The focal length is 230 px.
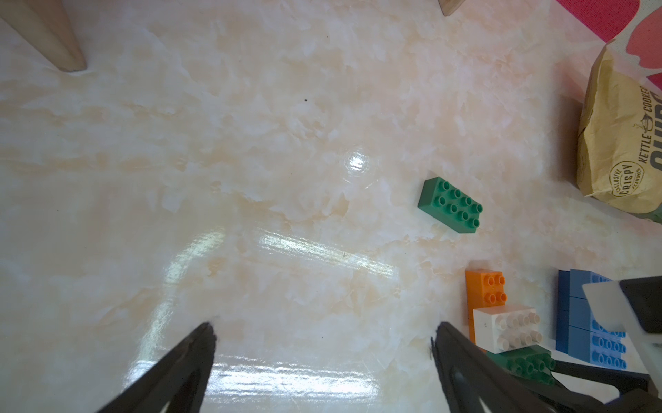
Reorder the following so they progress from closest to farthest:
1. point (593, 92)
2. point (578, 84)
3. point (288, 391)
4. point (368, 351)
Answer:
point (288, 391) < point (368, 351) < point (593, 92) < point (578, 84)

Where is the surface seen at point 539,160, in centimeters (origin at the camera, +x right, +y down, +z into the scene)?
(30.2, -5.6, 32.9)

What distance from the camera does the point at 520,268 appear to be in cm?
28.9

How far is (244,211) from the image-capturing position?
0.187 meters

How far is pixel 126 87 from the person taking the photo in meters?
0.169

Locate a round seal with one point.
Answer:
[627,183]

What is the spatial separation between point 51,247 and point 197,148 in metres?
0.104

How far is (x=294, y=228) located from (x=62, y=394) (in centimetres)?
16.8

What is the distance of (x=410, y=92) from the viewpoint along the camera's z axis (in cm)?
26.3

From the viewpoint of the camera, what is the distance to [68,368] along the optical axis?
0.463ft

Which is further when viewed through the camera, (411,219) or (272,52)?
(411,219)

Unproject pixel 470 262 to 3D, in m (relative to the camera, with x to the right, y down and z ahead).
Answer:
(0.163, 0.064, 0.262)

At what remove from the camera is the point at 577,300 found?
27.9 cm

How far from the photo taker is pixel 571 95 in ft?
1.246

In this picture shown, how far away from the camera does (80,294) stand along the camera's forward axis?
14.7 centimetres

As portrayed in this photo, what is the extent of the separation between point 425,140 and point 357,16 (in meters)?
0.146

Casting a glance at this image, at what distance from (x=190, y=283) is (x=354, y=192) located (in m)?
0.151

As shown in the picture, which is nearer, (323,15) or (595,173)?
(323,15)

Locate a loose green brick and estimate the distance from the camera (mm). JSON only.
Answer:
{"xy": [449, 205], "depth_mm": 234}
